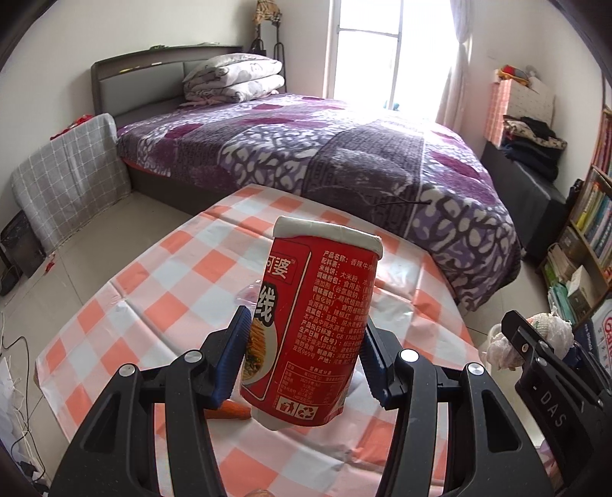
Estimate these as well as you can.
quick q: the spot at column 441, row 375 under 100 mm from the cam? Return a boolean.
True
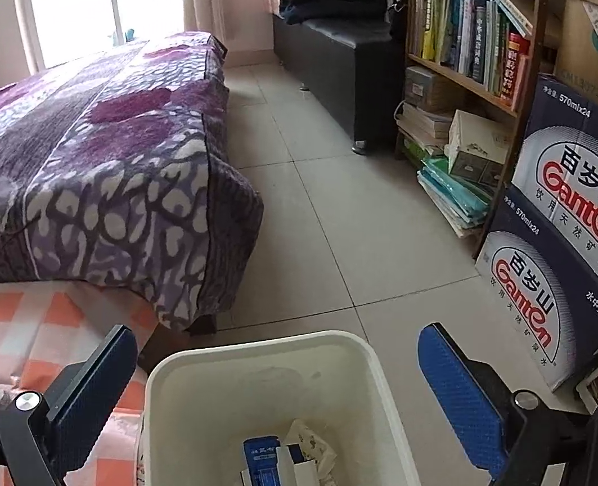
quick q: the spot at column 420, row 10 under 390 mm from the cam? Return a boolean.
False
